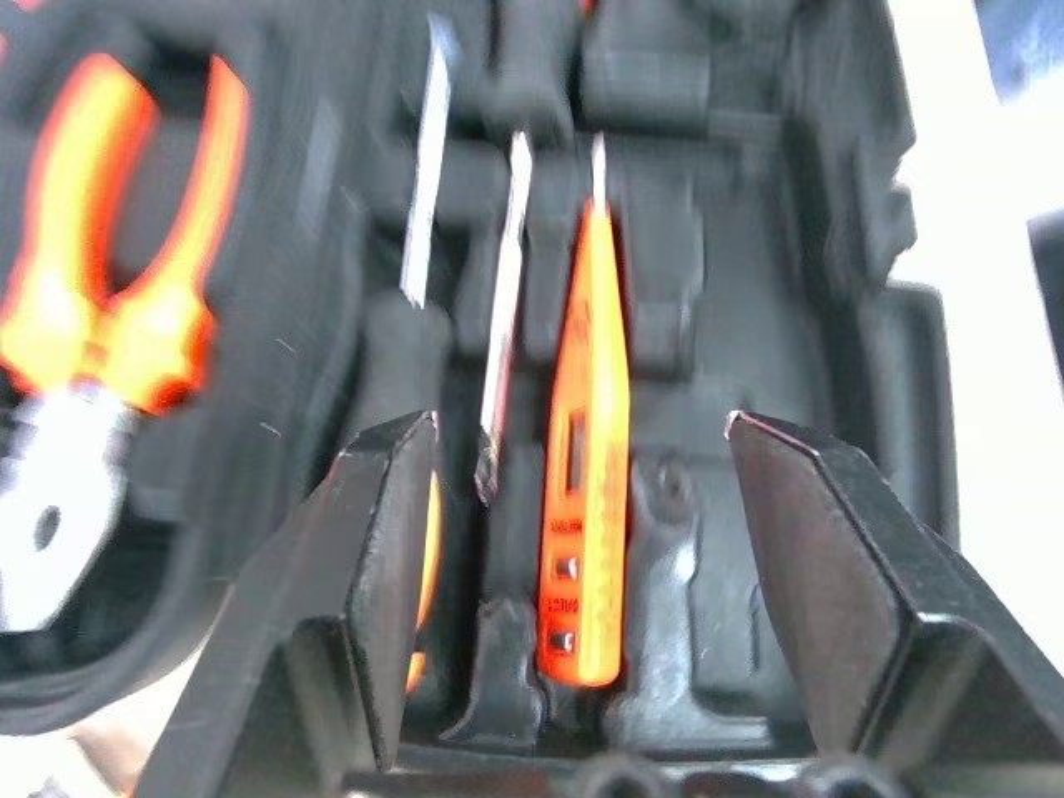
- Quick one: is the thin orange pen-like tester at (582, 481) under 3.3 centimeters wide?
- yes
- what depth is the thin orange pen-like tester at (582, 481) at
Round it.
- about 5 inches
